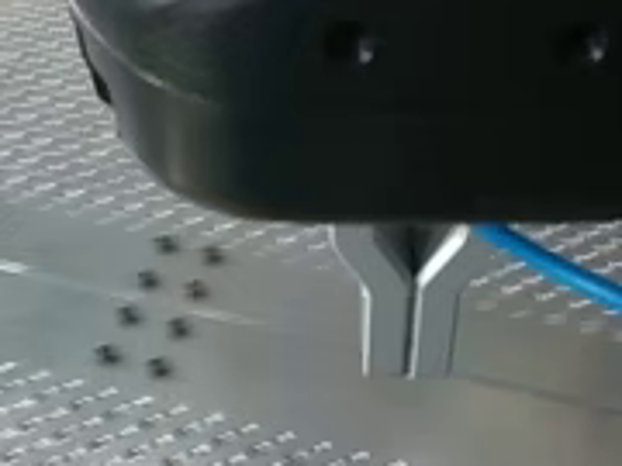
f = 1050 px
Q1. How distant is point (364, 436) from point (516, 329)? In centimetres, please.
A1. 11.7 centimetres

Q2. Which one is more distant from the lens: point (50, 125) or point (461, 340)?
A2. Point (50, 125)

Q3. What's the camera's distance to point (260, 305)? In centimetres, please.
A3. 60.9 centimetres

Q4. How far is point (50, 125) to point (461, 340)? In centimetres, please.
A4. 32.1 centimetres

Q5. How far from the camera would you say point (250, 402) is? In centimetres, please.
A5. 56.1 centimetres

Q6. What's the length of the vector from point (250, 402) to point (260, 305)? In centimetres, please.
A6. 6.9 centimetres

